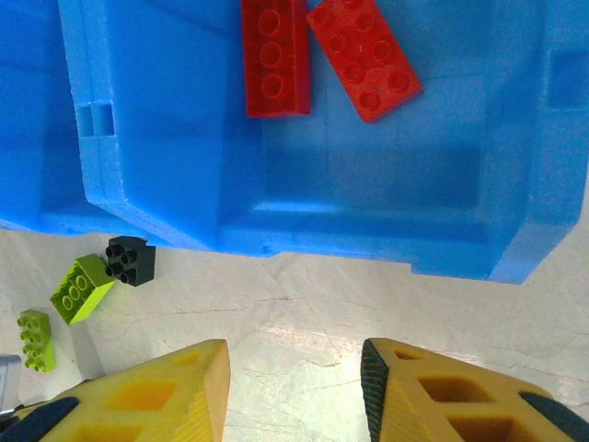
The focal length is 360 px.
If the lime-green brick at (x=85, y=285) were slid straight up to the top edge of the photo, would it still be in the right half?

no

If the camera wanted to lean toward the lime-green brick at (x=85, y=285), which way would it lean, right or left?

left

Where, left or right, would the blue tray at (x=463, y=186) be in a top-bottom flipped copy of the picture?

right

